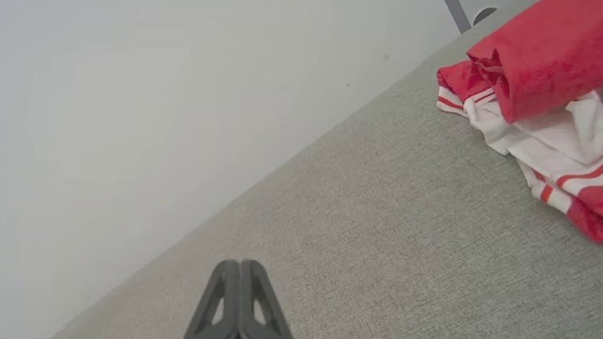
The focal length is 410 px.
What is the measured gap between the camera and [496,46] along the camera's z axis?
27.4 cm

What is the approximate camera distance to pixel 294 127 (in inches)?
26.52

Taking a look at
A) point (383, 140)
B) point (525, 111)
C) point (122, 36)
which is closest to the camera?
point (525, 111)

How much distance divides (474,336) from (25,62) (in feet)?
2.142

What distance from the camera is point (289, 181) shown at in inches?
16.46

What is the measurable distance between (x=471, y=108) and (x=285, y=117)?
1.318ft

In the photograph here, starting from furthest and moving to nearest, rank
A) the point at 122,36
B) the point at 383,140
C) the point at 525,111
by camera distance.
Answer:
the point at 122,36 → the point at 383,140 → the point at 525,111

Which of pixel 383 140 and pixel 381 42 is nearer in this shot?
pixel 383 140

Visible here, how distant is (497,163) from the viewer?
27.2 centimetres

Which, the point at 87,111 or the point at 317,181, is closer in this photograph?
the point at 317,181

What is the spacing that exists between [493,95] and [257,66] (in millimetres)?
397

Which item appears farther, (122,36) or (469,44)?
(122,36)

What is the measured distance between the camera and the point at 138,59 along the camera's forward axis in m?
0.590

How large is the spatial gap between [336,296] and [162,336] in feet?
0.603

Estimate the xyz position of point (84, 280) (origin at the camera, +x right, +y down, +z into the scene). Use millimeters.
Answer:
(-419, 215, 721)

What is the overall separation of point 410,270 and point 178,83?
48.4 centimetres

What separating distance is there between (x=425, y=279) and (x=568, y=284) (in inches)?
2.57

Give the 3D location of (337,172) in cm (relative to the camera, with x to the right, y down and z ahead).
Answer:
(3.1, 0.3, 36.9)

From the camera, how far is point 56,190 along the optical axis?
64.5 centimetres

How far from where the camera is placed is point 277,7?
23.51 inches

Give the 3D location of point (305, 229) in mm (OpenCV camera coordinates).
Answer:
(3, 50, 336)

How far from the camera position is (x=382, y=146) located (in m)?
0.357

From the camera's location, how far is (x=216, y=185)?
69.1 centimetres
